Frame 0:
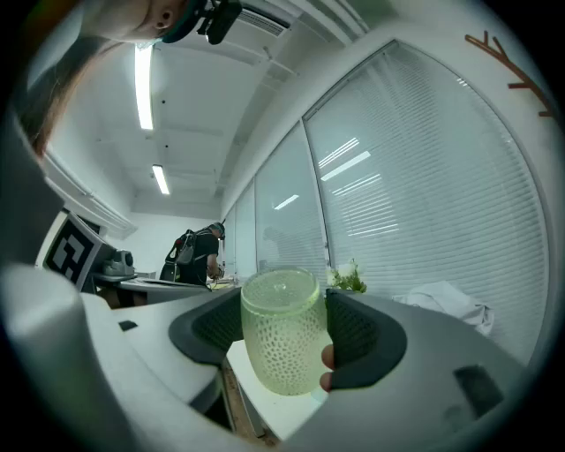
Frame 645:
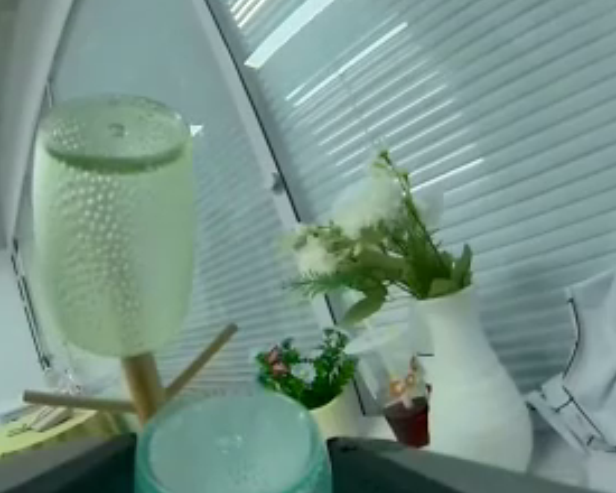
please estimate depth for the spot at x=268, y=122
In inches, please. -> 23
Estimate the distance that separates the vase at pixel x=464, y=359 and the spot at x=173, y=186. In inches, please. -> 12
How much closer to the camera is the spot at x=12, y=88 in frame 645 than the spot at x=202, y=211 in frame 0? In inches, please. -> 86
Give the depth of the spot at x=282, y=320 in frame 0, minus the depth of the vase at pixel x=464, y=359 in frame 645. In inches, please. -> -9
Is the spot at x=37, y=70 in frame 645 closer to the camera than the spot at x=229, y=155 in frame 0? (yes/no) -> yes
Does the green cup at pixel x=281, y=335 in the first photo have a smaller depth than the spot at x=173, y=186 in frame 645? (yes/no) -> yes
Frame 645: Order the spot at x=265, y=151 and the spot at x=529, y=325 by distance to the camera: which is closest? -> spot at x=529, y=325
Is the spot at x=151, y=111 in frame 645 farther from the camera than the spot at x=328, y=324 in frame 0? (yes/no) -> yes
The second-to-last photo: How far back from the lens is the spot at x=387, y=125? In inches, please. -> 19
